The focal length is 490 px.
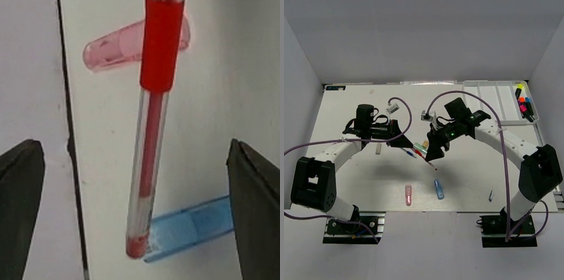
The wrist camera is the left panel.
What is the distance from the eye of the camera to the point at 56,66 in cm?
37.9

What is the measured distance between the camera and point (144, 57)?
5.32 inches

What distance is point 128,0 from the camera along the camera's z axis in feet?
1.124

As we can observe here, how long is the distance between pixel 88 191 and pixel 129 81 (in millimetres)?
89

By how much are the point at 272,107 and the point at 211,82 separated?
4.4 cm

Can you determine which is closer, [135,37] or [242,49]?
[242,49]

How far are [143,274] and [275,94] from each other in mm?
155

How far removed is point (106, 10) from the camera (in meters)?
0.354

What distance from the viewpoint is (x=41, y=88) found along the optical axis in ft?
1.277

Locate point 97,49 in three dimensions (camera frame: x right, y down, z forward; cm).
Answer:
(-3.0, -6.6, 34.9)

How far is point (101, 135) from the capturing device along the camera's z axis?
0.362m

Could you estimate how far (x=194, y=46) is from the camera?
0.317 metres

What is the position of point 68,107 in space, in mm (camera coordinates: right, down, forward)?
(-55, -26, 379)

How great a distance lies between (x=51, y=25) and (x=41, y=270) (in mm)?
194

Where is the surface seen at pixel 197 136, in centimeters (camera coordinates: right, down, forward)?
(3.8, -0.3, 32.0)

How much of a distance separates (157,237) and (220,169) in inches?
2.40

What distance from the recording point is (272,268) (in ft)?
0.314

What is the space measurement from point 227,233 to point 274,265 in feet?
0.700

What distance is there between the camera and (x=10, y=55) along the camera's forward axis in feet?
1.337
